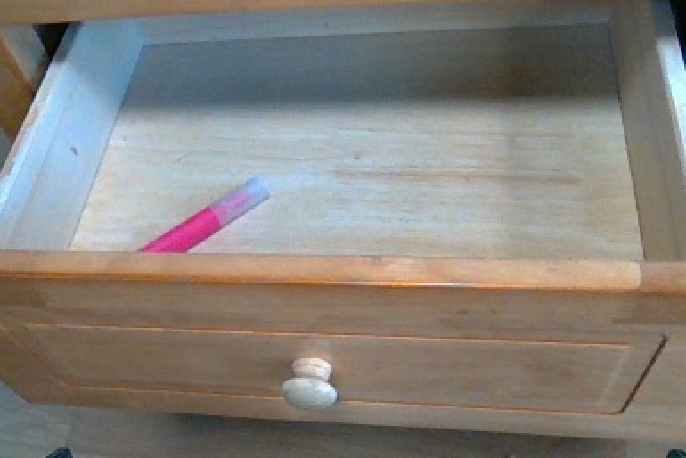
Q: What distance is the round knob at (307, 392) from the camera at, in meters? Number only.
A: 0.315
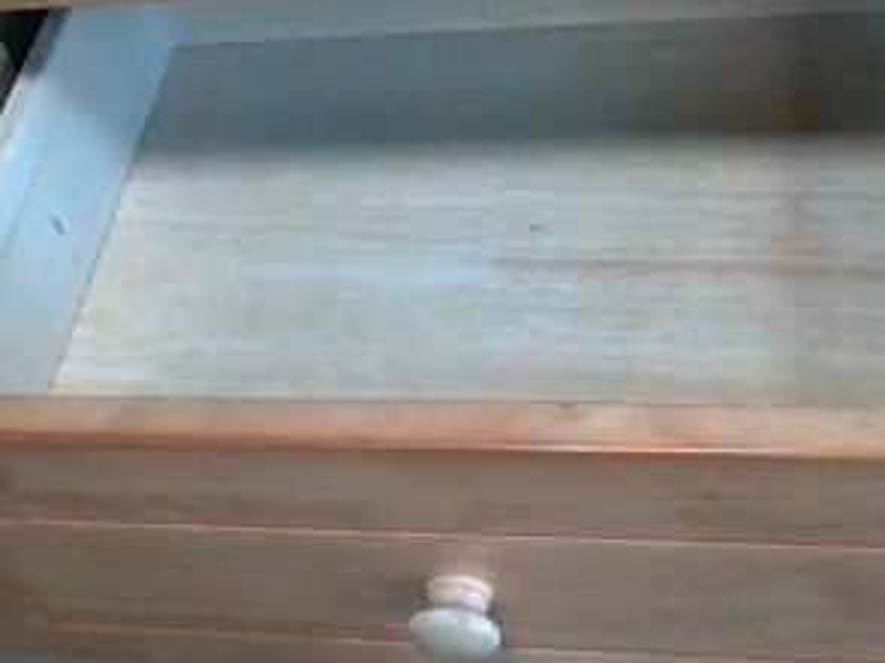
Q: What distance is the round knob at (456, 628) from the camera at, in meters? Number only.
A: 0.314
